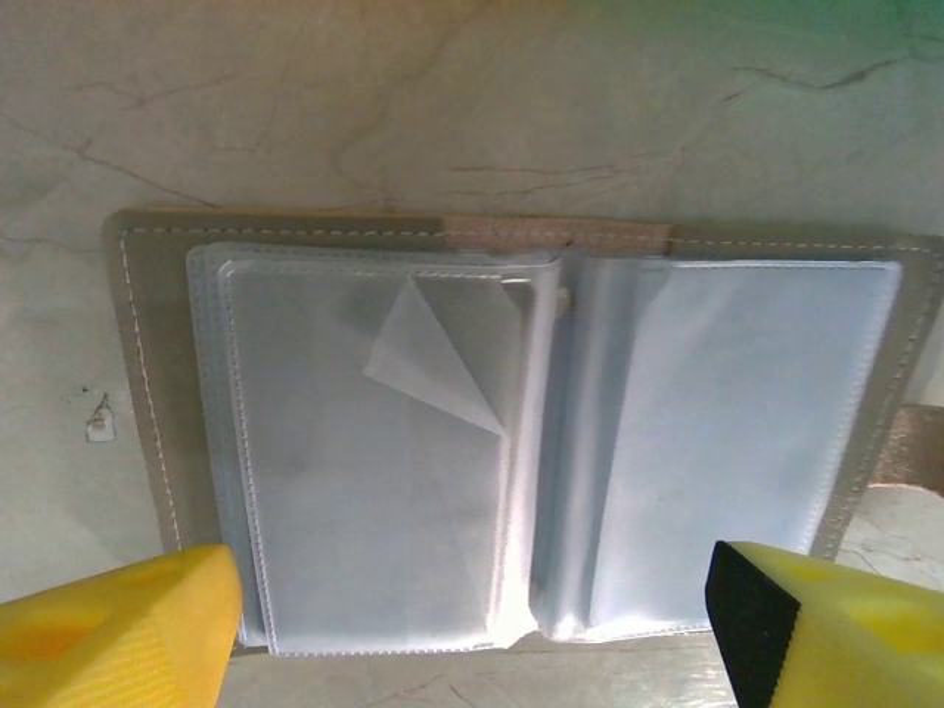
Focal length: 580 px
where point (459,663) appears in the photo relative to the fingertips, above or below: below
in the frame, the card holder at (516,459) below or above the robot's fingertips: above
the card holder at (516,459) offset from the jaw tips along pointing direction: 3 centimetres
